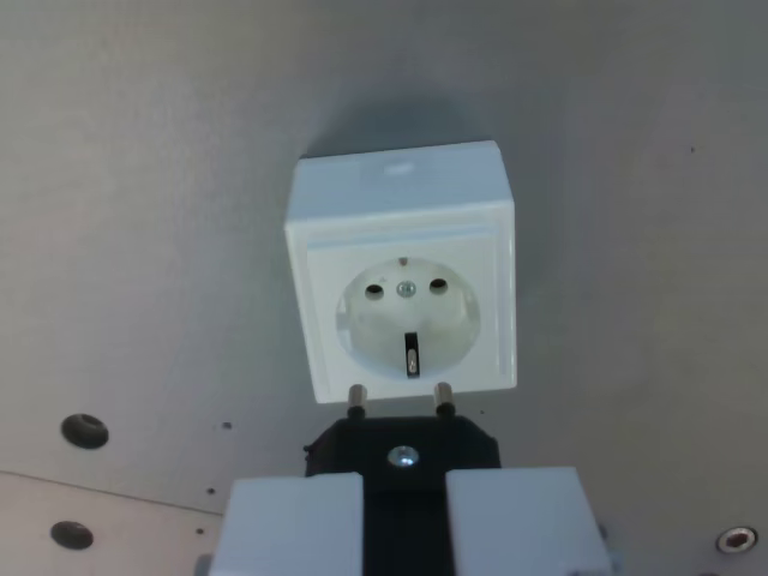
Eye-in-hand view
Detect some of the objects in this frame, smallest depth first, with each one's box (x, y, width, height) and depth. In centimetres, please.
white power socket: [286, 142, 230, 260]; 20.1 cm
metal screw: [396, 281, 20, 17]; 21.4 cm
metal screw: [716, 527, 41, 27]; 31.5 cm

